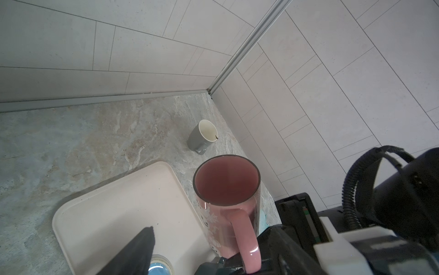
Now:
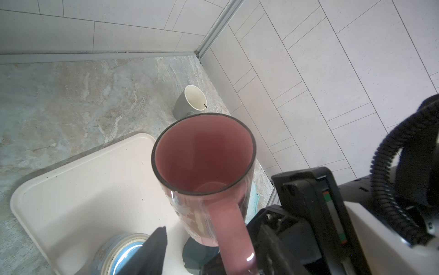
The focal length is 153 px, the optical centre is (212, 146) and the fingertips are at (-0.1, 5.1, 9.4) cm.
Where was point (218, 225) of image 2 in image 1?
[235, 229]
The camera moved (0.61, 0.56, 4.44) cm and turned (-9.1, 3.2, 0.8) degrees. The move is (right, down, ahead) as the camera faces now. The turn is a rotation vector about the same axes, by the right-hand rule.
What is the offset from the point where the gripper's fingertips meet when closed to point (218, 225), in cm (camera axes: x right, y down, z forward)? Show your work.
In image 1: (235, 229)
Lens distortion: small, but non-square pixels can throw off triangulation
Depth by eye ≈ 9.1 cm
Right of the camera ≈ 0.4 cm
Down from the camera ≈ 4.4 cm
From the fingertips = (right, down, depth) - fingertips = (0.4, 4.4, 9.1) - (-0.1, 5.1, 9.4) = (0.5, -0.7, -0.3) cm
Would closing now pinch that exact spot? yes
